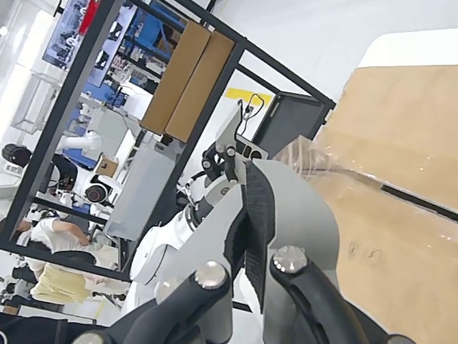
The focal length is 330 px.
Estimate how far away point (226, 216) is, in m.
0.108
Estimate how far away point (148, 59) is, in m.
3.224
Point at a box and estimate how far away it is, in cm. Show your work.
Location: (192, 45)
Edges: (149, 130), (201, 26)
Apparent span = sqrt((201 - 149)^2 + (130 - 26)^2) = 116 px
Physical span ≈ 29.4 cm
Distance = focal length * physical span / apparent span = 330 * 29.4 / 116 = 83.6 cm
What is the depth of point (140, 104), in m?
3.327
